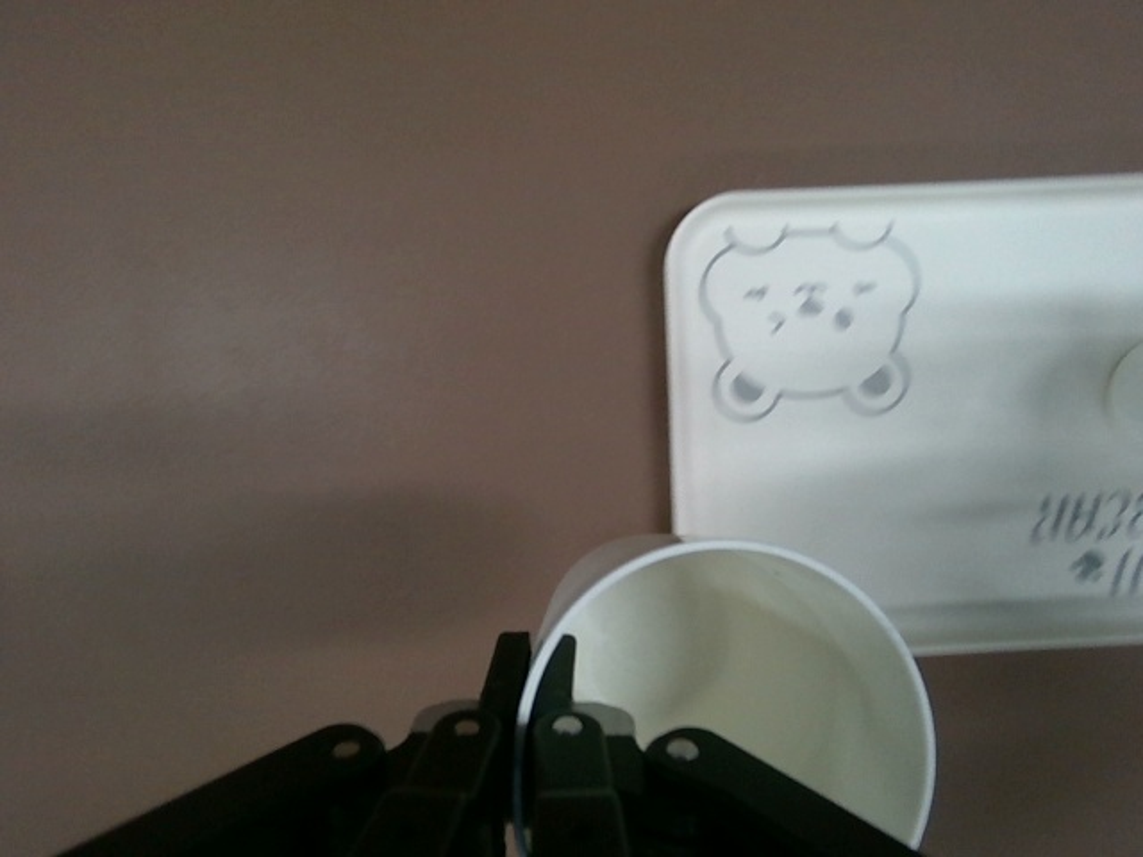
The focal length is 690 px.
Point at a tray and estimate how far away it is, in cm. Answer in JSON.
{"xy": [906, 365], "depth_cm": 32.9}
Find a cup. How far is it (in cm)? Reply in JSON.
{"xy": [743, 641], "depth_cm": 20.0}
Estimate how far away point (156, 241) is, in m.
0.319
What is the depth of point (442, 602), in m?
0.339
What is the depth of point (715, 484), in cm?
33.3
